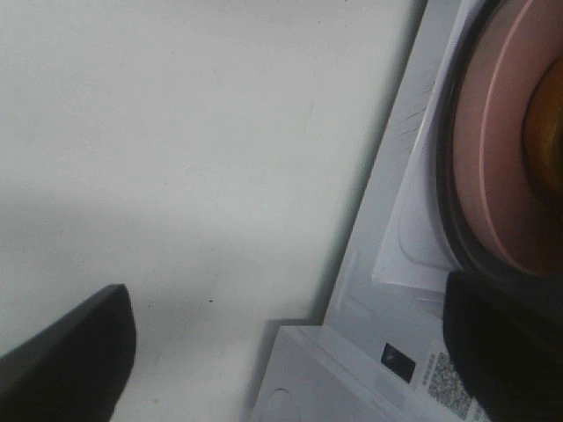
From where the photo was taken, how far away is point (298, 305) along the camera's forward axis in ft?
0.975

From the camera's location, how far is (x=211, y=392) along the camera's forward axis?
0.281 m

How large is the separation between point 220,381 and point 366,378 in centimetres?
10.8

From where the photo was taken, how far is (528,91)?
0.298 meters

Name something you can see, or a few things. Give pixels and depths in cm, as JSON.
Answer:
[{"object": "burger", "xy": [546, 132], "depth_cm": 29.2}]

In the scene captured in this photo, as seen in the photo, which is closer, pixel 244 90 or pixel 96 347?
pixel 96 347

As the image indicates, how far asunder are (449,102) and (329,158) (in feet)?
0.257

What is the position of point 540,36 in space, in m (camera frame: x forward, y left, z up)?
(0.290, -0.168, 0.104)

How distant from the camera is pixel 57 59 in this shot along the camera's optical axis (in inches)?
7.70

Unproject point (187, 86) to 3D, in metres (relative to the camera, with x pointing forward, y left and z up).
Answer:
(0.227, 0.049, 0.056)

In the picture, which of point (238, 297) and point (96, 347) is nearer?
point (96, 347)

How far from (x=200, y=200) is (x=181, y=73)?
0.068 metres

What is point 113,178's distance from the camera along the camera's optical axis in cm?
21.8

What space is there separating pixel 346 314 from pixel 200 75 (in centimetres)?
15.0

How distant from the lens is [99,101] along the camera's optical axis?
207mm

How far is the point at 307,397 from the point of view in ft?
0.800

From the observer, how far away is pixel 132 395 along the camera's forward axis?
0.251 meters

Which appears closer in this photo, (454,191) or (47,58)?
(47,58)
